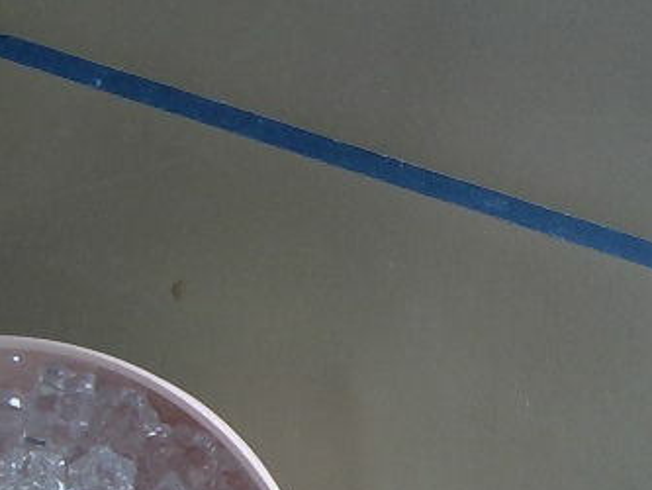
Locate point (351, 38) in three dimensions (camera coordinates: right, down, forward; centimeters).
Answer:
(1.1, -8.4, 37.4)

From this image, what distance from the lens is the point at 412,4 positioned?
1.221ft

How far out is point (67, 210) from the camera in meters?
0.381

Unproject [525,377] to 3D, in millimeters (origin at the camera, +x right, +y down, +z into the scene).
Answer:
(81, 54, 361)

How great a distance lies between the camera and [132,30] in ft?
1.253

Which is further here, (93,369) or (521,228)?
(521,228)

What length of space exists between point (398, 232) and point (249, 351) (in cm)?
7.8

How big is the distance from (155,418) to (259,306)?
0.207 ft

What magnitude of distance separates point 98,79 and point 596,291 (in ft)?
0.723

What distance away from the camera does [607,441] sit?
357 mm

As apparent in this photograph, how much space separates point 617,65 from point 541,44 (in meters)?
0.032

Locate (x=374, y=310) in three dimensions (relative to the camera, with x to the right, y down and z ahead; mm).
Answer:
(20, 27, 368)

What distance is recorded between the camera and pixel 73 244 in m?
0.380

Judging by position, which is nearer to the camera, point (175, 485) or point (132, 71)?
point (175, 485)

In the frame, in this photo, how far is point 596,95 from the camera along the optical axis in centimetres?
36.3

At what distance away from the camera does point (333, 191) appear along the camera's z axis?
14.63 inches

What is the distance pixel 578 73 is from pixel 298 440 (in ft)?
0.616

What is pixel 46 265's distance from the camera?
0.381 metres

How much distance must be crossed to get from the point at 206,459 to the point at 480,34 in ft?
0.653

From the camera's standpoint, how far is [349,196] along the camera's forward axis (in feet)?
1.217

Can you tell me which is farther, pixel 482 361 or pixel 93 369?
pixel 482 361
